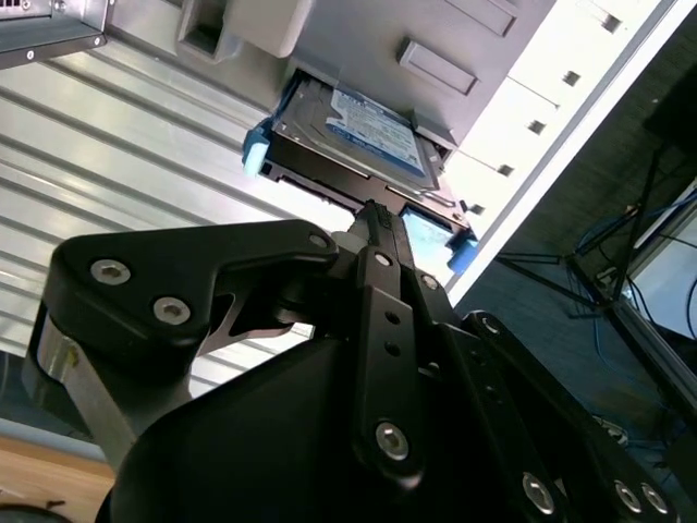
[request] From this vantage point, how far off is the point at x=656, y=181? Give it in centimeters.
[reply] 118.3 centimeters.
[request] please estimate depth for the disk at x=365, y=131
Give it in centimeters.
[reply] 23.8 centimeters.
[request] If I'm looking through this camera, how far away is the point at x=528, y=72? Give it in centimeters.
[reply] 30.8 centimeters.
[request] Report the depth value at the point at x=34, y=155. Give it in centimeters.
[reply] 35.0 centimeters.
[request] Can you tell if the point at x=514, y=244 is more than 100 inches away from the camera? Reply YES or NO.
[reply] NO.
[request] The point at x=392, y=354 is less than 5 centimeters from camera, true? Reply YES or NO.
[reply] NO.
